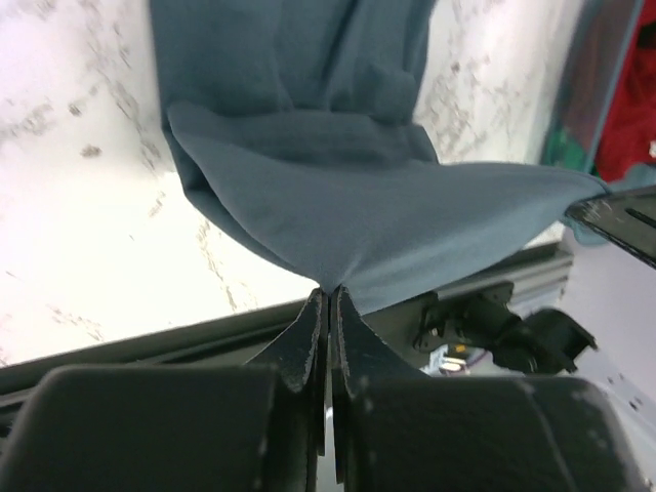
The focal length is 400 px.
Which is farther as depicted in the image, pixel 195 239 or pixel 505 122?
pixel 505 122

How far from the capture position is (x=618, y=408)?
16.25 inches

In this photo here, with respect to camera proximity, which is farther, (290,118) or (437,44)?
(437,44)

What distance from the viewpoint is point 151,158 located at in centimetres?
26.9

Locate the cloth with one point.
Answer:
(338, 195)

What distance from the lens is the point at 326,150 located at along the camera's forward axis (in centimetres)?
31.3

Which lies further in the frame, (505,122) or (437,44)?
(505,122)

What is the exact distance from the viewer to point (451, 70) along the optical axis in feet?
1.319

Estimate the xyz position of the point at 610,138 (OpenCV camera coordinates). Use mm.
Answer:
(355, -139, 508)

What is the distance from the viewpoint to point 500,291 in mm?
600

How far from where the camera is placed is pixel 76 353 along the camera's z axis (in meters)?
0.283

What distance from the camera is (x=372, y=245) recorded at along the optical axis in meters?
0.170

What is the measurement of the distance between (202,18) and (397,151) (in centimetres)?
18.3

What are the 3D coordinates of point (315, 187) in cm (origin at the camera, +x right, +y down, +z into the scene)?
(-1.0, -3.3, 21.9)

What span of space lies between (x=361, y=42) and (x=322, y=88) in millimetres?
50

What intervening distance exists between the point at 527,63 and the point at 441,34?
15.5 centimetres

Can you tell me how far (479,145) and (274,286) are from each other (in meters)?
0.292

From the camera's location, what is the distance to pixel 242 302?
351 millimetres
